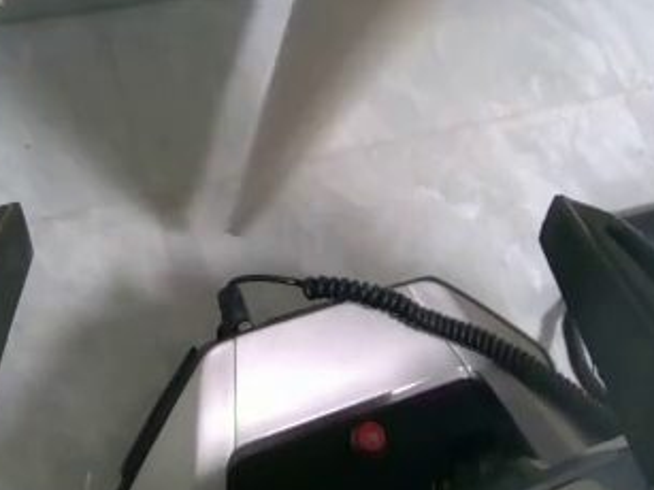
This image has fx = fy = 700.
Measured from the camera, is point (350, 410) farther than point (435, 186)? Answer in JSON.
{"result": false}

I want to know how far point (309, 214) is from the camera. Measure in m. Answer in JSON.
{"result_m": 0.889}

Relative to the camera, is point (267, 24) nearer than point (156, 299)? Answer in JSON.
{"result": false}

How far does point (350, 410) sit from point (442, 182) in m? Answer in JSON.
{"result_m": 0.461}

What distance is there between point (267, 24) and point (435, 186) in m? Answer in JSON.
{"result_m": 0.317}

